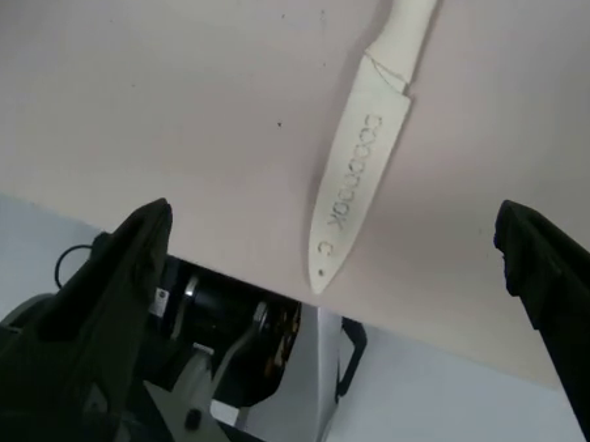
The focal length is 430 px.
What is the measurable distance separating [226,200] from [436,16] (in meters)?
0.123

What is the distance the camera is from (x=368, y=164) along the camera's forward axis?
18.9 centimetres

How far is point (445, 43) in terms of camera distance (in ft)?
0.569

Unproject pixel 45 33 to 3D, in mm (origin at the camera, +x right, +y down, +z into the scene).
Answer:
(-116, -87, 198)

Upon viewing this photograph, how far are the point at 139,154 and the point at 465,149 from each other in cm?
15.3

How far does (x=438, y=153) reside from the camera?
0.187 meters

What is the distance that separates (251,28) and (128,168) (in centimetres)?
9.0

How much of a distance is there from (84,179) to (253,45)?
11.0 cm

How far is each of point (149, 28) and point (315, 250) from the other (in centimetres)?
12.6

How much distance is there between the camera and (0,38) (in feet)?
0.666

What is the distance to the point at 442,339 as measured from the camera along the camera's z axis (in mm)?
215

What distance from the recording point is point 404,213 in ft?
0.649

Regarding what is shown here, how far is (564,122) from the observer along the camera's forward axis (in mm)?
175

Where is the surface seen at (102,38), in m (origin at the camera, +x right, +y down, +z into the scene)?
(-0.088, -0.083, 0.195)

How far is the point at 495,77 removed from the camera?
0.174 meters

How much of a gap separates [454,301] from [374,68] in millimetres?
117

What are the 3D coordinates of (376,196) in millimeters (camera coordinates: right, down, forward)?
(37, -11, 197)

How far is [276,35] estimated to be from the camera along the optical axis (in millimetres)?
183
